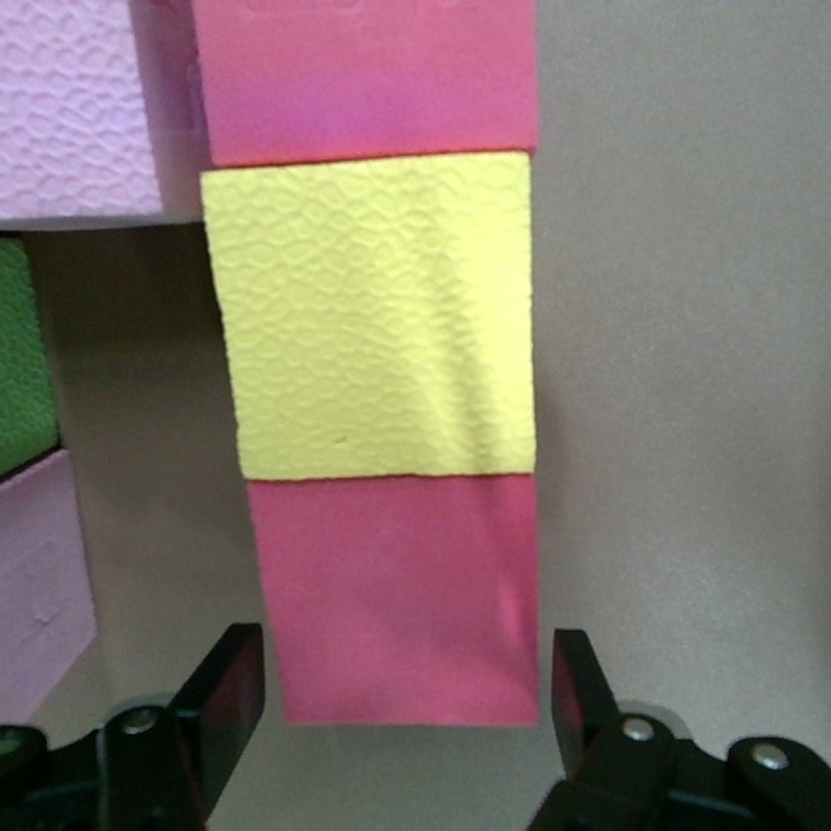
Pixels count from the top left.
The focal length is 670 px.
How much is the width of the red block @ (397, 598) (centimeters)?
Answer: roughly 5.9 centimeters
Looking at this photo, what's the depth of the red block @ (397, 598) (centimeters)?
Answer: roughly 14.4 centimeters
